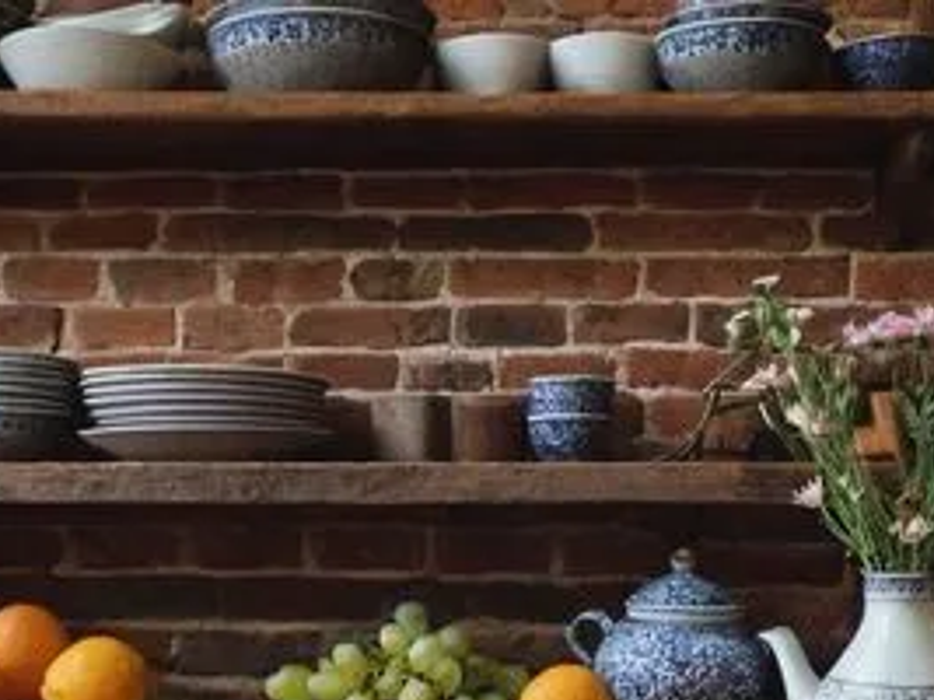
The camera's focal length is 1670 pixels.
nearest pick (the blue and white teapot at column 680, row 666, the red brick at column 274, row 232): blue and white teapot
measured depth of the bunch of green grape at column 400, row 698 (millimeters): 1286
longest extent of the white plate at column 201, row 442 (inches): 8
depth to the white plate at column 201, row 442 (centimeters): 132
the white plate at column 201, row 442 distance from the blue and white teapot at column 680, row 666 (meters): 0.42
